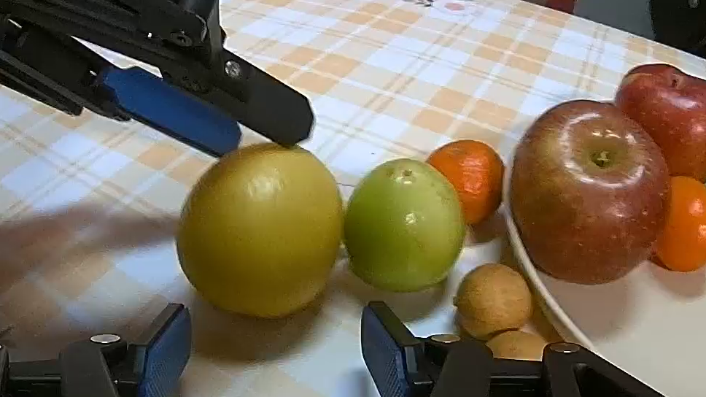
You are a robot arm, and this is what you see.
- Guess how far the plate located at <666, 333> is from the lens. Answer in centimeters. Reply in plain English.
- The z-distance from the camera to the plate located at <666, 333> is 16.4 centimeters.
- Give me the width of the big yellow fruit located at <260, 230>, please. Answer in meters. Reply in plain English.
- The true width of the big yellow fruit located at <260, 230> is 0.055 meters.
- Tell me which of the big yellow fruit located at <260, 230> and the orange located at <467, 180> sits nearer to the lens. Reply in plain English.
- Looking at the big yellow fruit located at <260, 230> and the orange located at <467, 180>, the camera sits closer to the big yellow fruit.
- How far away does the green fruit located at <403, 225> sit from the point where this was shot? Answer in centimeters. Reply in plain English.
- The depth of the green fruit located at <403, 225> is 18.0 centimeters.
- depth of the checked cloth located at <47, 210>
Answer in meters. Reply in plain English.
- Seen from the camera, the checked cloth located at <47, 210> lies at a depth of 0.248 meters.
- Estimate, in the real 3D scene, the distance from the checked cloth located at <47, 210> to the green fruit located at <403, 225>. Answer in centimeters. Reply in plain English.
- Straight-line distance, the checked cloth located at <47, 210> to the green fruit located at <403, 225>: 16.9 centimeters.
